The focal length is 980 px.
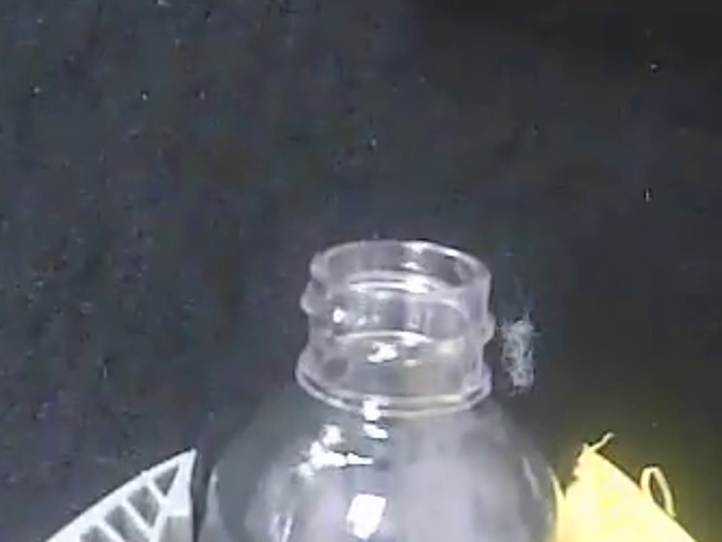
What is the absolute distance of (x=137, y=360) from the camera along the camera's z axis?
0.182 metres

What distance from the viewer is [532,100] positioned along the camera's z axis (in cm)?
19.2

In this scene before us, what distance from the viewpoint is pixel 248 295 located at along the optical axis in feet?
0.606

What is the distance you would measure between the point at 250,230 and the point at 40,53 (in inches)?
2.07

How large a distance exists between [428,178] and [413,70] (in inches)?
0.83

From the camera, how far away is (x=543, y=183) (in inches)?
7.47

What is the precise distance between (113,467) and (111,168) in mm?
56

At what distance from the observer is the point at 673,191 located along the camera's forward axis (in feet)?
0.625

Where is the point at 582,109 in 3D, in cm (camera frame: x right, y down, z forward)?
(4.2, -3.0, 19.2)

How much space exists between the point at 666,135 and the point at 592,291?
0.033m

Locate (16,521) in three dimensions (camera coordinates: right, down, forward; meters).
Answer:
(-0.064, 0.046, 0.178)

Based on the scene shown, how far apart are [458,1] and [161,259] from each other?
7.5cm

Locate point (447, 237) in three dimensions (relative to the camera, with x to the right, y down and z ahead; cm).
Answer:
(1.6, -0.6, 18.8)

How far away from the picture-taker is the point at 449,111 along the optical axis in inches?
7.52

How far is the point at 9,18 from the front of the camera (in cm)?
19.1

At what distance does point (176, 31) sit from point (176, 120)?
0.017 meters

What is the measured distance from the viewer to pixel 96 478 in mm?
179

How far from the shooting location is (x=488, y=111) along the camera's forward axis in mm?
191
